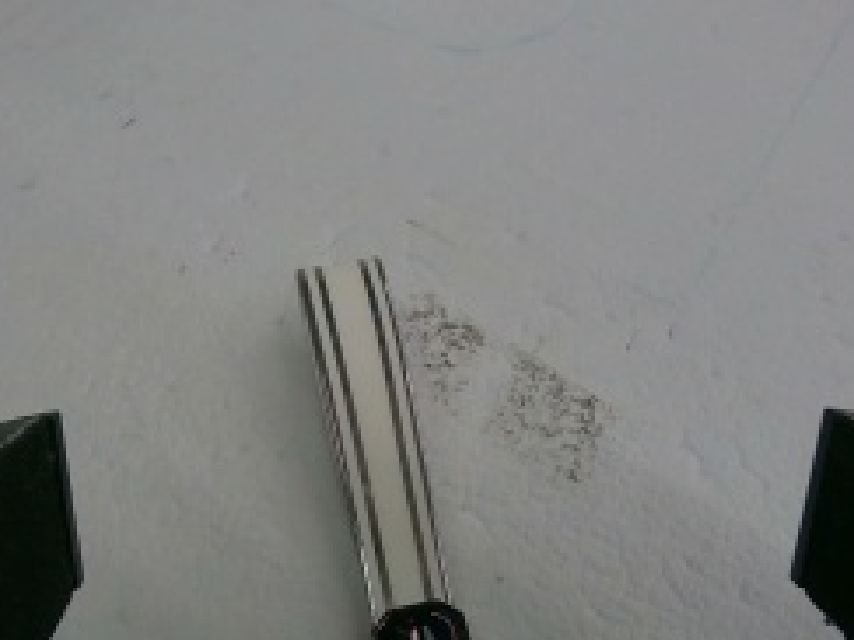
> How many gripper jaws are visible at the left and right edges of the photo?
Two
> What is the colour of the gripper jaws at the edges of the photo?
Black
> The white strap at (365, 438) — real length? Answer in a sentence.
The overall length of the white strap at (365, 438) works out to 6.6 centimeters.
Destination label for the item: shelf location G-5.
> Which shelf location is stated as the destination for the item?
G-5
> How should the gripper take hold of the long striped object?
It should close its jaws gently across the object's narrow width.
